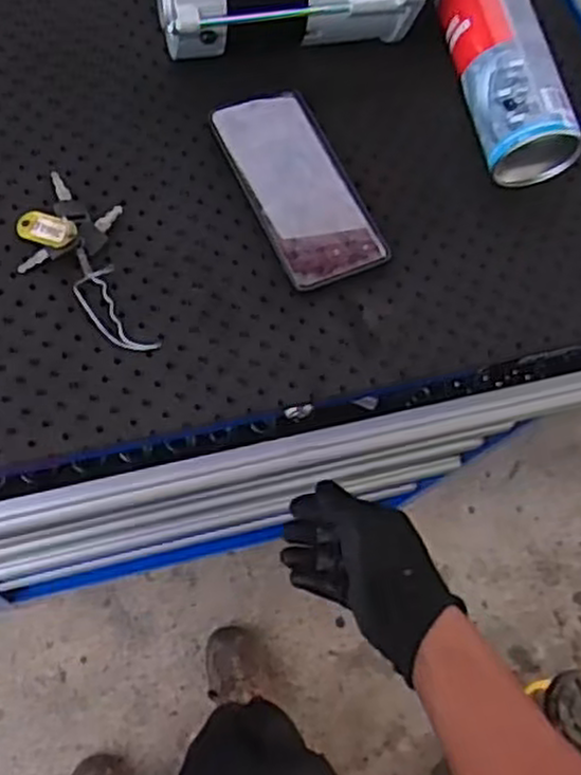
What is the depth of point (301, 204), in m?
0.59
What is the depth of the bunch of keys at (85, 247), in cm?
56.1
